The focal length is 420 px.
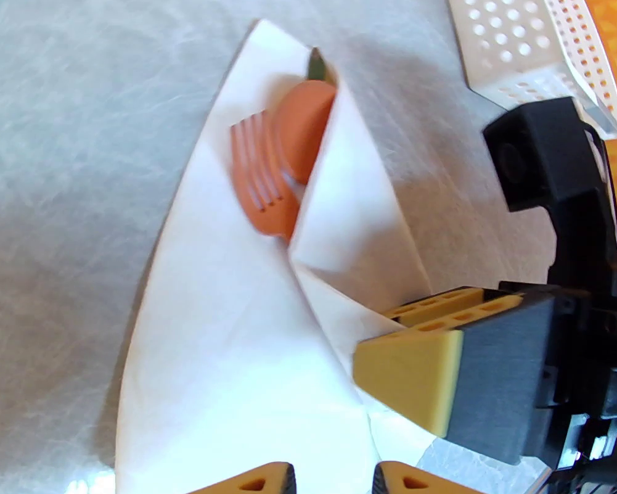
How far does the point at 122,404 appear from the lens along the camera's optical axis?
0.122 m

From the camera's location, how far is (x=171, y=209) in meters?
0.141

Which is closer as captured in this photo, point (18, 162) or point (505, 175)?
point (18, 162)

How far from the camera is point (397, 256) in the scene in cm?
18.6

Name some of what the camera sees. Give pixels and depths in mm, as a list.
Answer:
- orange fork (256, 182): 155 mm
- paper napkin (222, 335): 146 mm
- reddish-brown spoon (302, 114): 160 mm

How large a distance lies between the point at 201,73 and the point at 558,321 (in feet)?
0.535

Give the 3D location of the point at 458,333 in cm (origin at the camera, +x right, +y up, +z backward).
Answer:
(4.3, -2.5, -11.3)

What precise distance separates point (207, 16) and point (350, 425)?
0.193 metres

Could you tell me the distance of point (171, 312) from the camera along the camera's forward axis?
13.7 cm

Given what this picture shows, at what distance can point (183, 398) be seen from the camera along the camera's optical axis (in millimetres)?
135

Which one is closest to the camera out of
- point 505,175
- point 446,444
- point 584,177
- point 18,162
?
point 18,162

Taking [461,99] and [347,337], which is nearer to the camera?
[347,337]

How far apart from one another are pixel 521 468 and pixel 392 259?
0.244 meters

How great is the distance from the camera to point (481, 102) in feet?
0.900

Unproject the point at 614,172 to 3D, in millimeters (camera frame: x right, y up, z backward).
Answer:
(527, 137, -556)

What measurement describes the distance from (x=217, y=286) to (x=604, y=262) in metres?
0.153

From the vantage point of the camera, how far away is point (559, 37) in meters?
0.192

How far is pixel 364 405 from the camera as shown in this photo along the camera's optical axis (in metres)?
0.180
